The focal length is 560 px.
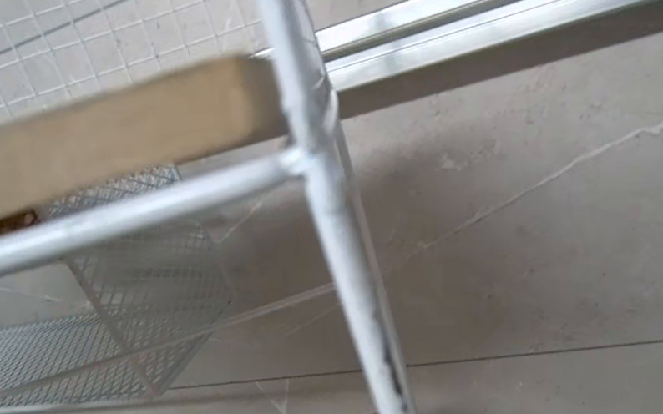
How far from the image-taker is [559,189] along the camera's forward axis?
30.8cm

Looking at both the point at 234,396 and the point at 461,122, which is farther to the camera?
the point at 234,396

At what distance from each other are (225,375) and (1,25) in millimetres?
264

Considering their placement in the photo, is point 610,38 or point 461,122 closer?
point 610,38

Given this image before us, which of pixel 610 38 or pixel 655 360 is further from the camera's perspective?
pixel 655 360

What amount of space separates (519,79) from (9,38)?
0.331m

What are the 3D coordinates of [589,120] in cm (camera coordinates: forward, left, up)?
(29.3, -13.7, 4.1)

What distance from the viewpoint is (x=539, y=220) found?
0.316 metres

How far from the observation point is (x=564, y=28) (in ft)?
0.939

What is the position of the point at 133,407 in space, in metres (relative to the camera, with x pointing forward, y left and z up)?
(0.485, 0.169, -0.164)

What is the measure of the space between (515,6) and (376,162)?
0.110m

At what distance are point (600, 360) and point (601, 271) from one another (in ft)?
0.184

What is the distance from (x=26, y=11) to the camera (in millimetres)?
409

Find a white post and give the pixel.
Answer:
[372,336]

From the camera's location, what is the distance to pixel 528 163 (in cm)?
31.1

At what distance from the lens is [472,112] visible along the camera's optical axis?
1.031 feet

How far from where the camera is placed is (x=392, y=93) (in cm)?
32.8

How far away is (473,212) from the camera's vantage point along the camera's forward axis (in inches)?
12.96
